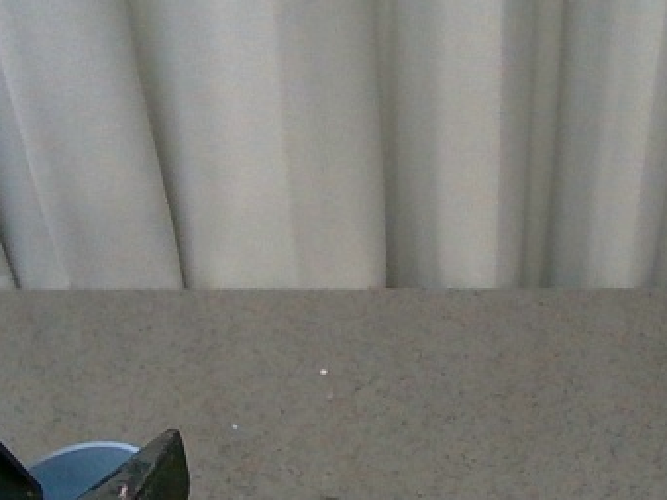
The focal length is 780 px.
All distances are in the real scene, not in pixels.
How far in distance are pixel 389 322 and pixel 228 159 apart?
178 mm

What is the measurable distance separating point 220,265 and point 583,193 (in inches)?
12.19

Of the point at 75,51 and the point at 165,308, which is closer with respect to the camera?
the point at 75,51

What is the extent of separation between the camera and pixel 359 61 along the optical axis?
576 mm

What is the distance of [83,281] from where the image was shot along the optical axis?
0.679 metres

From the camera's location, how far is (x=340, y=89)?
1.898 feet

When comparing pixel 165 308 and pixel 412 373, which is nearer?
pixel 412 373

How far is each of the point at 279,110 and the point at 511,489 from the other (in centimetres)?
31.0

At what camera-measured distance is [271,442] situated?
50.2 centimetres

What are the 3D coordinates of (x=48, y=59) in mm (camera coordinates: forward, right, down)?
(571, -195, -131)

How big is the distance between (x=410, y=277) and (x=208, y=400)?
8.75 inches

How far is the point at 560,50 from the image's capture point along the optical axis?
1.919 ft

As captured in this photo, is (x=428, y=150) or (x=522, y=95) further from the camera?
(x=428, y=150)

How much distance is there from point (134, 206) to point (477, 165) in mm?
270

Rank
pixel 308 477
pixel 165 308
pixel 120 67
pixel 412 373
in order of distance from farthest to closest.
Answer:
pixel 165 308, pixel 120 67, pixel 412 373, pixel 308 477

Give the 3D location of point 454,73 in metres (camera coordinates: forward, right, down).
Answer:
(0.576, 0.090, -0.131)

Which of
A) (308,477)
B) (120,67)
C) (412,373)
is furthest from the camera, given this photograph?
(120,67)

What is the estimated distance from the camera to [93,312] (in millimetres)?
650

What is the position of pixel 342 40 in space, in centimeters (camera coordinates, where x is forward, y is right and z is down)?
(56.2, 0.8, -14.8)

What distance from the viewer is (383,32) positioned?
58.7cm

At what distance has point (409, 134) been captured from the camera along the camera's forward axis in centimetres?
62.4

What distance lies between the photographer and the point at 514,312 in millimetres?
609

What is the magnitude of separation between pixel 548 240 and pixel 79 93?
0.385 meters
